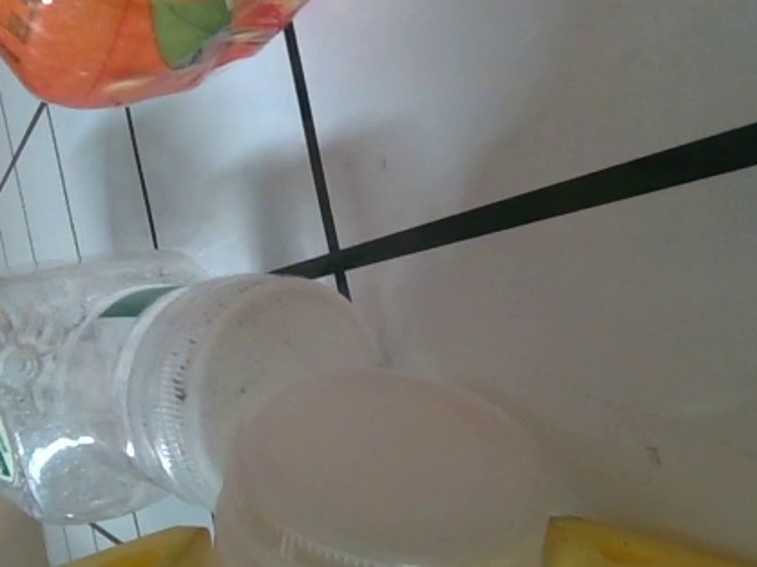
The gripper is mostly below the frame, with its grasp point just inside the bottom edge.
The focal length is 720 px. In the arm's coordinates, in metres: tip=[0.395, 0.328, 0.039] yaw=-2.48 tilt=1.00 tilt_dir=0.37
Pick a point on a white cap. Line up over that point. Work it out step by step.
White cap: pixel (381, 518)
Going straight down, the gripper lands at: (373, 559)
Gap right in the image ≈ 0.010 m
Gap up in the image ≈ 0.013 m
Image right, in the arm's axes = (cos(yaw), sin(yaw)) = (cos(-2.48), sin(-2.48)) = (-0.789, -0.614)
Image up, in the arm's axes = (-sin(yaw), cos(yaw)) = (0.614, -0.789)
Move = gap right × image right + gap up × image up = 0.010 × (-0.789, -0.614) + 0.013 × (0.614, -0.789) = (0.000, -0.016) m
New position = tip + move = (0.395, 0.328) + (0.000, -0.016) = (0.395, 0.312) m
Length of the move = √(0.000² + (-0.016)²) = 0.016 m
Lined up before moving (within 0.02 m)? 0.016 < 0.02, so yes
